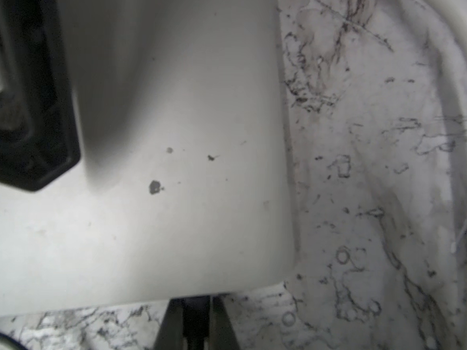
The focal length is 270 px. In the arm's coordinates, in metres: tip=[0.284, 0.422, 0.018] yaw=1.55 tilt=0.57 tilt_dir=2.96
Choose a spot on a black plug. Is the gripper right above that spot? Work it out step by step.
Black plug: pixel (195, 323)
Going straight down, the gripper lands at: (199, 318)
Error right in the image ≈ -0.001 m
Error up in the image ≈ 0.000 m
Image right, in the arm's axes = (cos(yaw), sin(yaw)) = (cos(1.55), sin(1.55)) = (0.021, 1.000)
Image up, in the arm's axes = (-sin(yaw), cos(yaw)) = (-1.000, 0.021)
Move = error right × image right + error up × image up = -0.001 × (0.021, 1.000) + 0.000 × (-1.000, 0.021) = (0.000, -0.001) m
Goal = tip + move = (0.284, 0.422) + (0.000, -0.001) = (0.284, 0.421) m
Length of the move = √(0.000² + (-0.001)²) = 0.001 m
Lined up (within 0.02 m)? 0.001 < 0.02, so yes
